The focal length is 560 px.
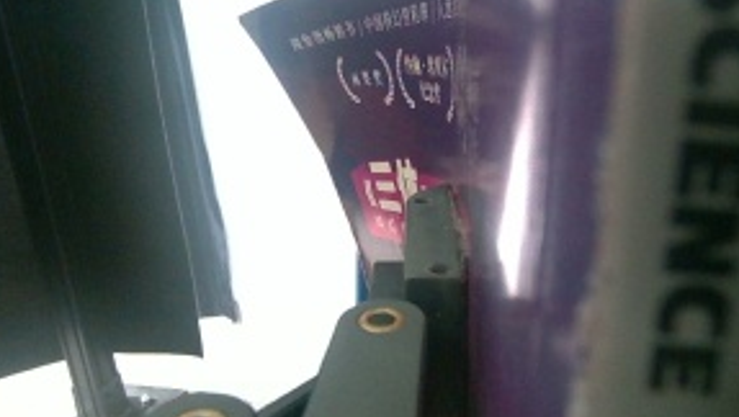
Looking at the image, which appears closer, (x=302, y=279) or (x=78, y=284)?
(x=78, y=284)

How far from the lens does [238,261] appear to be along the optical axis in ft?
6.443

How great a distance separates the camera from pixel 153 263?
1514 mm

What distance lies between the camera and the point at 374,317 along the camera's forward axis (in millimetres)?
83

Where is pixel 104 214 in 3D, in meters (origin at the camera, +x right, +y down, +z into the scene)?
(-0.653, 0.015, 1.468)

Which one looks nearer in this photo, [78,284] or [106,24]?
[106,24]

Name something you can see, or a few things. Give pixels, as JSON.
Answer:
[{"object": "book", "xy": [603, 199]}]

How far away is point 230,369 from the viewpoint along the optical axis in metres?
1.760

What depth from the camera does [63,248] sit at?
4.713 feet

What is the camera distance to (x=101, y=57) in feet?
4.475

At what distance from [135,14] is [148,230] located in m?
0.525

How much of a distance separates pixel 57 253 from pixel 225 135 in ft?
1.991

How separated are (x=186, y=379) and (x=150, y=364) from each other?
0.162m

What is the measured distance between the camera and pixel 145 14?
52.85 inches

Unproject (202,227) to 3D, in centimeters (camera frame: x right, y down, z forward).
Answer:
(-52.6, 6.1, 185.3)

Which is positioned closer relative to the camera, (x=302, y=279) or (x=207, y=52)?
(x=207, y=52)

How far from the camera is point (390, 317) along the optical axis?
0.083 meters

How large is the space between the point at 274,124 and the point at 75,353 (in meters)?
0.831
